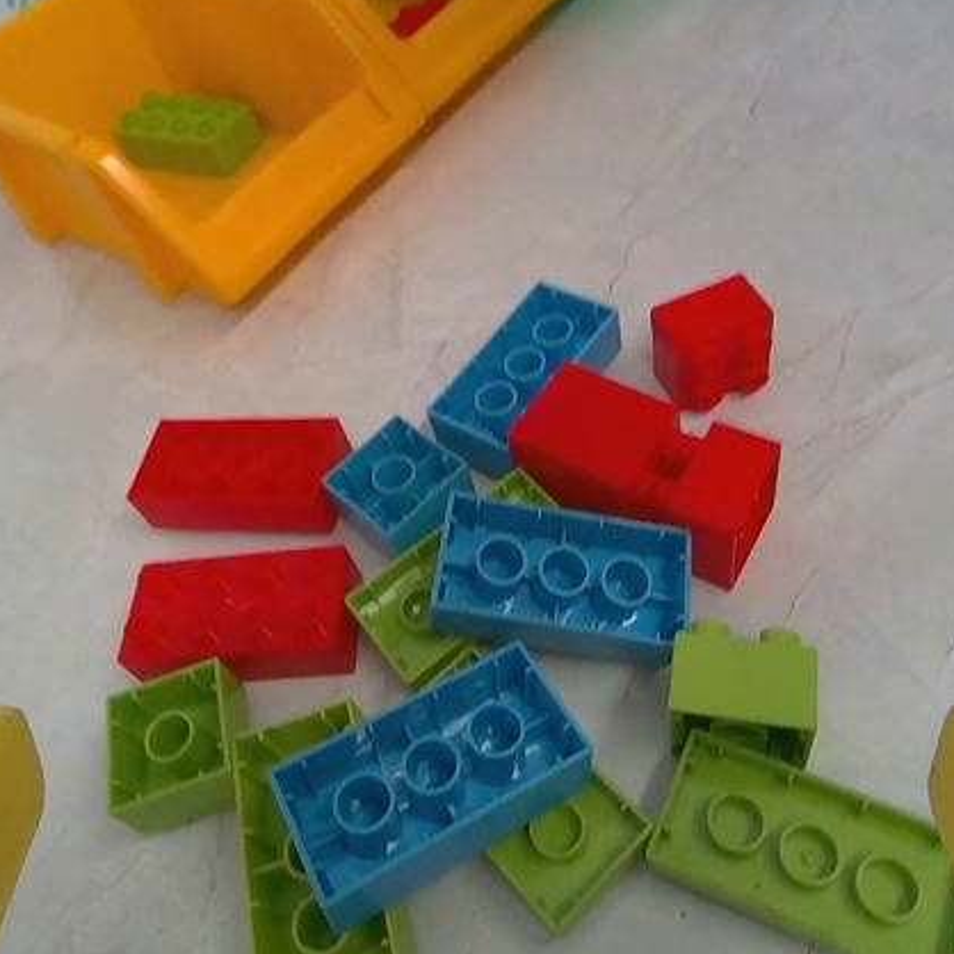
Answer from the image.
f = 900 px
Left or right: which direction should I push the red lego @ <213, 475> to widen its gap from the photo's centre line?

Left.

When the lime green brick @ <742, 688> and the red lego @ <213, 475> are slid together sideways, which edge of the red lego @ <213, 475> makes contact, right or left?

Right.

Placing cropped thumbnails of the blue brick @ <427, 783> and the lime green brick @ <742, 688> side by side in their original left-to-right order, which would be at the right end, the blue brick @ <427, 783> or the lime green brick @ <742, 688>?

The lime green brick.

